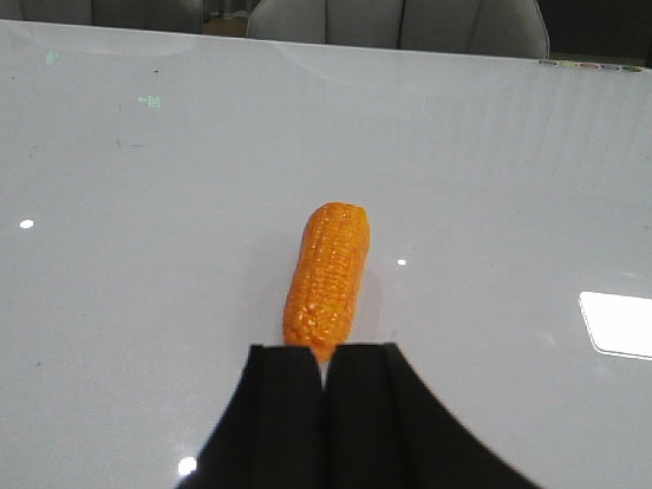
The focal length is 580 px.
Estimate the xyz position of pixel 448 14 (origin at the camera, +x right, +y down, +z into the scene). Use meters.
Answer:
(0.201, -0.378, 0.957)

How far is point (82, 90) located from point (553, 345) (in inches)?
22.49

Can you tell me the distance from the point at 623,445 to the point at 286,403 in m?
0.27

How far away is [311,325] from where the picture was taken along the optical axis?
30.8 centimetres

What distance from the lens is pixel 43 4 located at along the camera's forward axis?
3.701 ft

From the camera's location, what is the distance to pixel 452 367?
33.6 centimetres

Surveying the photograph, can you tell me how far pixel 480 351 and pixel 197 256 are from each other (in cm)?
20.0

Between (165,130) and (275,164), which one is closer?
(275,164)

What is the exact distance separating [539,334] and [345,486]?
1.026 feet

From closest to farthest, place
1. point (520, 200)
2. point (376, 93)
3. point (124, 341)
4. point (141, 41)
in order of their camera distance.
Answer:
point (124, 341), point (520, 200), point (376, 93), point (141, 41)

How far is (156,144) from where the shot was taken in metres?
0.56

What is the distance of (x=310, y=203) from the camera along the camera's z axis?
481 millimetres

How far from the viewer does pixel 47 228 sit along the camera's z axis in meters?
0.43

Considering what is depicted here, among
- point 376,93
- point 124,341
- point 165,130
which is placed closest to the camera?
point 124,341

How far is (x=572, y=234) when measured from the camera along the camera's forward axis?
18.13 inches

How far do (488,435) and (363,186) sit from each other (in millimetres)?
261

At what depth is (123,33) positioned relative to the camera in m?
0.86

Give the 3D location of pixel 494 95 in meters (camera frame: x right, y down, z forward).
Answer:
(0.207, -0.184, 0.719)

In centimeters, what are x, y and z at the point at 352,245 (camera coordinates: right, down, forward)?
(1.6, 0.0, 35.8)

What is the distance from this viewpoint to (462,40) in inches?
37.44

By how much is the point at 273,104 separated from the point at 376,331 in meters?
0.38

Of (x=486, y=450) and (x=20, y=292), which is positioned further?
(x=20, y=292)
